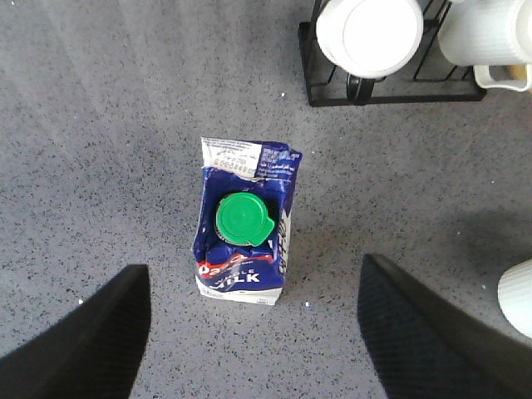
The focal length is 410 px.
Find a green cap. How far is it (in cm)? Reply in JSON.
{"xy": [244, 224], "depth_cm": 24.4}
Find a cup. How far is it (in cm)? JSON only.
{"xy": [485, 33], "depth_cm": 41.1}
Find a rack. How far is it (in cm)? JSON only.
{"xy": [418, 83], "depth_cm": 53.8}
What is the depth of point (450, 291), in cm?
43.1
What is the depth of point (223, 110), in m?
0.505
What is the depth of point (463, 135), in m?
0.518
